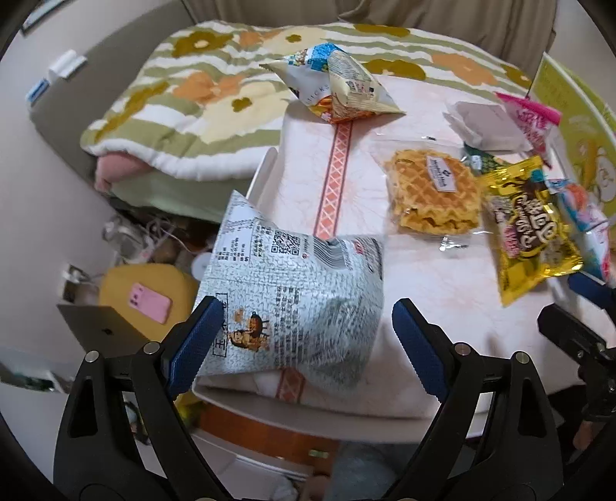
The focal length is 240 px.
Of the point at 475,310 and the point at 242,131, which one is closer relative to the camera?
the point at 475,310

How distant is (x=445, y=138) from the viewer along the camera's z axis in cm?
21.7

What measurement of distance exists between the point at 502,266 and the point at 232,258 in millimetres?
203

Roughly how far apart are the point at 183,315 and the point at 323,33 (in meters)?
1.152

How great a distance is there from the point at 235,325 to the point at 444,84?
33.29 inches

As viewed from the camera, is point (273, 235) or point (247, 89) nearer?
point (273, 235)

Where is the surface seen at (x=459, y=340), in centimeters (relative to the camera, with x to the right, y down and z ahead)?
(11.1, 7.6, 13.6)

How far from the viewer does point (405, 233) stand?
0.176 m

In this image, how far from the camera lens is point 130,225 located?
0.853 m

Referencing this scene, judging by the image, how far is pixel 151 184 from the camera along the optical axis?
0.609 metres

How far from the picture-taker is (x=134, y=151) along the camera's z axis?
474 mm

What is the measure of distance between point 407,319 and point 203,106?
28.31 inches

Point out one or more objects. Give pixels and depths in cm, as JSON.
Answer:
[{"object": "crinkled silver-grey printed pouch", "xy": [293, 297], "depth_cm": 10.4}]

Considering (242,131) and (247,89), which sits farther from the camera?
(247,89)

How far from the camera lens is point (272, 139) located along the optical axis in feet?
1.468

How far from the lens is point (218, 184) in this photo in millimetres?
506

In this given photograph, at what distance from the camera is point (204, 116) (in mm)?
539

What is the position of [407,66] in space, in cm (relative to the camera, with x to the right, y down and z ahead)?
(33.3, -57.6, 59.8)
